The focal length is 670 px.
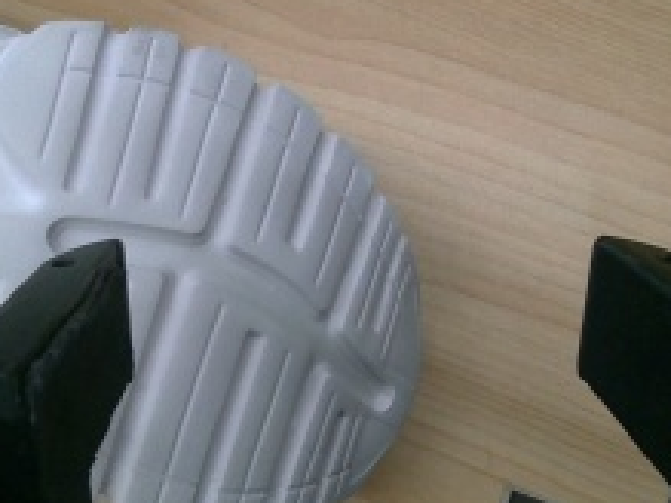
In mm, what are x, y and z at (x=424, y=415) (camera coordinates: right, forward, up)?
(26, 199, -48)

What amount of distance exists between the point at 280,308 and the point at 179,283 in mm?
24

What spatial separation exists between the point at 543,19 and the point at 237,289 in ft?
0.515

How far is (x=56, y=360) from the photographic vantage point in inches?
2.74

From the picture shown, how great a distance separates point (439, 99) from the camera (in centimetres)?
22.5

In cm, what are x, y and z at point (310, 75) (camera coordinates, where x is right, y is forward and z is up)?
(-0.9, 22.7, 6.0)

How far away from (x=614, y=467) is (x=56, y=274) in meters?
0.170

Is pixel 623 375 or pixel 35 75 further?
pixel 35 75

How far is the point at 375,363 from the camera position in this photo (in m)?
0.165

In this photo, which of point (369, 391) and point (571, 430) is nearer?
point (369, 391)

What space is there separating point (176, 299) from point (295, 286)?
0.028 meters

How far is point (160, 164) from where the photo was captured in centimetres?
14.0

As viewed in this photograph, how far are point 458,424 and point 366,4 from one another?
5.69 inches

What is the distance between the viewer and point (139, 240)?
0.138 meters

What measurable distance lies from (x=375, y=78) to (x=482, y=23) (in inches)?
1.71

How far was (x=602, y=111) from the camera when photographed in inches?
8.84

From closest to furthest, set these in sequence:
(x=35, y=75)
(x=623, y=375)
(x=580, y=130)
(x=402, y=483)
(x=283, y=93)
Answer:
(x=623, y=375) < (x=35, y=75) < (x=283, y=93) < (x=402, y=483) < (x=580, y=130)

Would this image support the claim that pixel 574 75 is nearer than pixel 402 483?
No

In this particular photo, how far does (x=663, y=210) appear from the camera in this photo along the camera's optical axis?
21.6cm

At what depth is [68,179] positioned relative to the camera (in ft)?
0.436

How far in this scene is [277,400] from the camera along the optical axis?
147 mm

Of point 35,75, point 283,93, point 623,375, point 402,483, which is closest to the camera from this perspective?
point 623,375

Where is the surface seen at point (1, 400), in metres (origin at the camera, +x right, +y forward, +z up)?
(-0.033, 0.064, -0.015)
